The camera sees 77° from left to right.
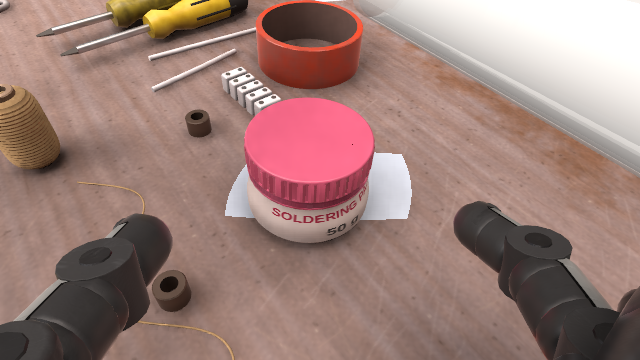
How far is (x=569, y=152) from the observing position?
0.270 metres

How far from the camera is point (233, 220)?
0.220 meters

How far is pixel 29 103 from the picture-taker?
213 mm

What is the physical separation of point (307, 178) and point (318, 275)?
52 millimetres

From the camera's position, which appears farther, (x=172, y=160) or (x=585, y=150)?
(x=585, y=150)

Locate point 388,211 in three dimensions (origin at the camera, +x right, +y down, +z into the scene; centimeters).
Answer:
(3.9, 1.8, 22.9)

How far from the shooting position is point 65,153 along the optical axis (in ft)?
0.816

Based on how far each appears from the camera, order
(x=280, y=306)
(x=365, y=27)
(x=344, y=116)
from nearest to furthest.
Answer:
(x=280, y=306), (x=344, y=116), (x=365, y=27)

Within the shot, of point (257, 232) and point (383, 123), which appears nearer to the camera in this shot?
point (257, 232)

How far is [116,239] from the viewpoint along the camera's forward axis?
11.7cm

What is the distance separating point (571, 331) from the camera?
0.080 metres

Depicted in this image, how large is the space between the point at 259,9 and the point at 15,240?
288mm

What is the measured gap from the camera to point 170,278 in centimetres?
18.4

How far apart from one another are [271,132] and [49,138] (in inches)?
5.20

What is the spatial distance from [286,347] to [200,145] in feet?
0.461

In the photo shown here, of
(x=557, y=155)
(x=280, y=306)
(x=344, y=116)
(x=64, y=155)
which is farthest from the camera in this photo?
(x=557, y=155)

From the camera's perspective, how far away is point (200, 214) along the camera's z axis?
0.222m

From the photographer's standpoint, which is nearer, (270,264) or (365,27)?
(270,264)

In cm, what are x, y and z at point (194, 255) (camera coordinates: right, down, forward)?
(-6.3, 3.8, 20.4)

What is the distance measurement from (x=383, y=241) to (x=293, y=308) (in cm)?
6.0

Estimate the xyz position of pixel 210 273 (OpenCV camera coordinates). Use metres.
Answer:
(-0.053, 0.045, 0.198)

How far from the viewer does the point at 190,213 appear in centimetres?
22.2

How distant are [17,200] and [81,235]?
4.8 cm
